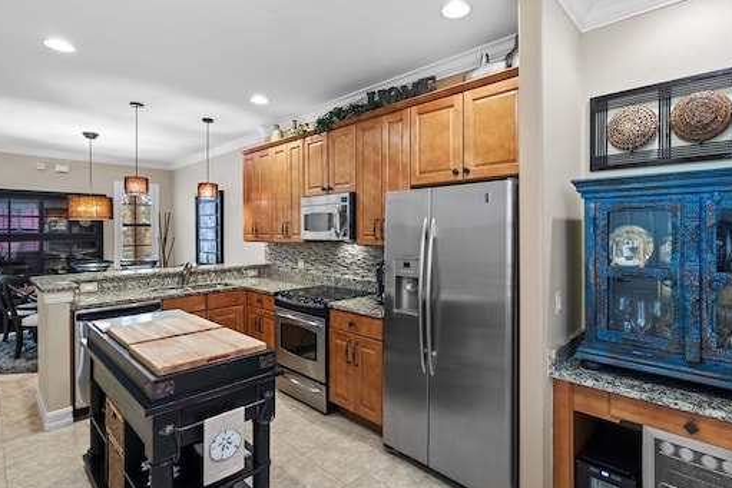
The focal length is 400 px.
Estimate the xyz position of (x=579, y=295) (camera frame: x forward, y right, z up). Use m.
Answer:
(2.39, 1.35, -0.33)

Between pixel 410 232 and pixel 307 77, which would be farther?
pixel 307 77

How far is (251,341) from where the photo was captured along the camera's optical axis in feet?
6.59

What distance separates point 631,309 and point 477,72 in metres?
1.72

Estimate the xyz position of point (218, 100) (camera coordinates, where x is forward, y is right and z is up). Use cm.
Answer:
(435, -153, 150)

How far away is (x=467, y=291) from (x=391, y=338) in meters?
0.71

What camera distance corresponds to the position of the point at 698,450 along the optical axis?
5.25 feet

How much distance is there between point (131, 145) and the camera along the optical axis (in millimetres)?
6525

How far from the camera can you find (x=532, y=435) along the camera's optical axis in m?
1.99

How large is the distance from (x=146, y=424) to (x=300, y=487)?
1.18 meters

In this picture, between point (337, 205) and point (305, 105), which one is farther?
point (305, 105)

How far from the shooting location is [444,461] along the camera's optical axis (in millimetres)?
2343

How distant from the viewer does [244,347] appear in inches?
75.4

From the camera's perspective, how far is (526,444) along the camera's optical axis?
2010mm

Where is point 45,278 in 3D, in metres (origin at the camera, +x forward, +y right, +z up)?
(3.82, -2.91, -0.32)

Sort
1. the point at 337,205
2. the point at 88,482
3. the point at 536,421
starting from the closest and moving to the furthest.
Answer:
the point at 536,421 → the point at 88,482 → the point at 337,205

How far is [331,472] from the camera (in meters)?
2.53

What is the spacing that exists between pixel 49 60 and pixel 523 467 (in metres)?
4.53

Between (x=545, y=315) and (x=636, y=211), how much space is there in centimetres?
70

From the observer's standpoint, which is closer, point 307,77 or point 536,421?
point 536,421

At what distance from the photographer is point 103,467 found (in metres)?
2.54

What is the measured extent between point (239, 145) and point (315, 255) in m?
2.51

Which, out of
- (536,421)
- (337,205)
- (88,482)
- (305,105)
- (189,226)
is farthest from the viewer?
(189,226)
